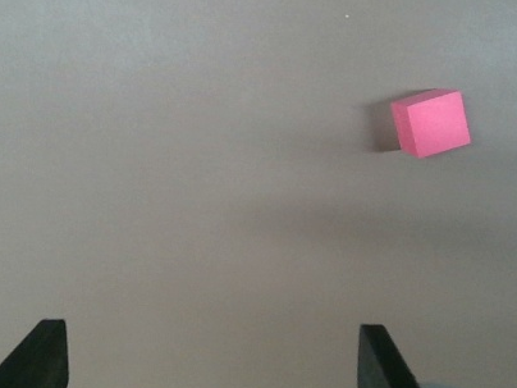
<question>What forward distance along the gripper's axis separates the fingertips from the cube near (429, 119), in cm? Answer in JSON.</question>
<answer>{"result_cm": 37.5}</answer>
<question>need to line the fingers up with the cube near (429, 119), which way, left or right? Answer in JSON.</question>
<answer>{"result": "right"}</answer>
